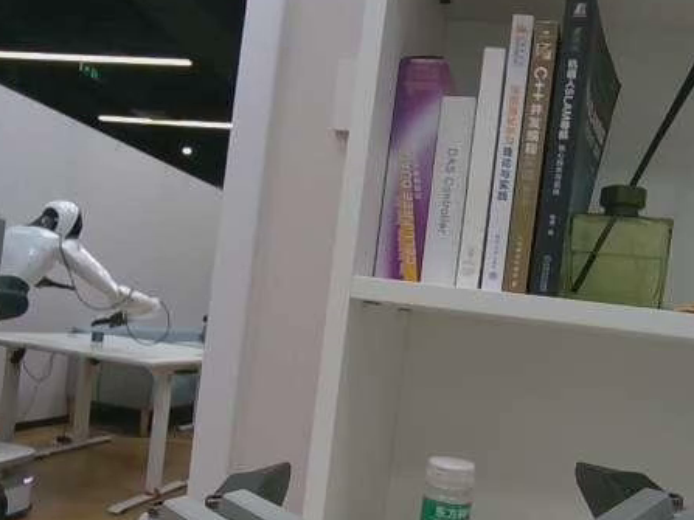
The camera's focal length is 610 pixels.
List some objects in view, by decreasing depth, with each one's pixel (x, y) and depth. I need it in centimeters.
- green glass bottle: [618, 255], 55.2 cm
- book: [423, 83], 53.9 cm
- book: [452, 152], 53.4 cm
- book: [483, 143], 52.2 cm
- book: [514, 83], 51.6 cm
- book: [545, 39], 51.1 cm

